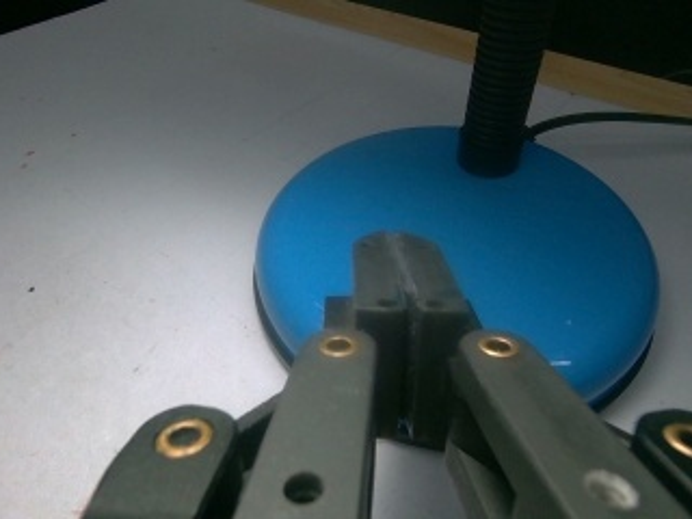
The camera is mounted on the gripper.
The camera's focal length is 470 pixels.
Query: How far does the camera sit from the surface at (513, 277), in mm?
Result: I'd estimate 143 millimeters.
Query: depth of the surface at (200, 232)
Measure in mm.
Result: Approximately 203 millimeters.
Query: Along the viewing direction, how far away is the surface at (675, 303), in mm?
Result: The surface at (675, 303) sits about 166 millimeters away.
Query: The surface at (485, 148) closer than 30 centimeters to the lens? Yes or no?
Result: Yes.
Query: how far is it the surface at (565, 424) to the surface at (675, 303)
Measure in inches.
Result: About 5.8 inches apart.
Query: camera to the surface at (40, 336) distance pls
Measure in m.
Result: It's about 0.167 meters away.
